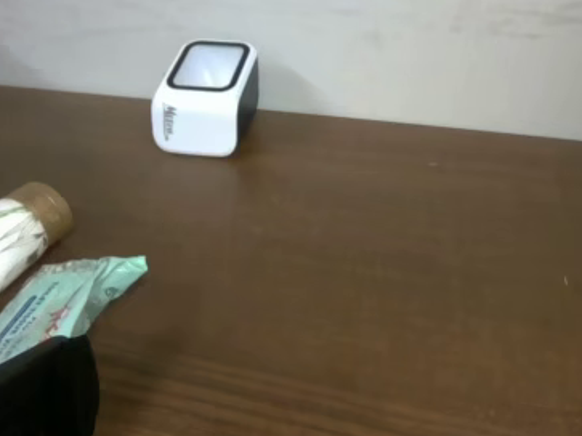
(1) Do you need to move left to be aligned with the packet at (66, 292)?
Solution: Yep
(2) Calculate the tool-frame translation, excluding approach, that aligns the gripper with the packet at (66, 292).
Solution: It's 159mm left and 115mm down.
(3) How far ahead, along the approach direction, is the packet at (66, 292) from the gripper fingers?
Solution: Around 173mm forward.
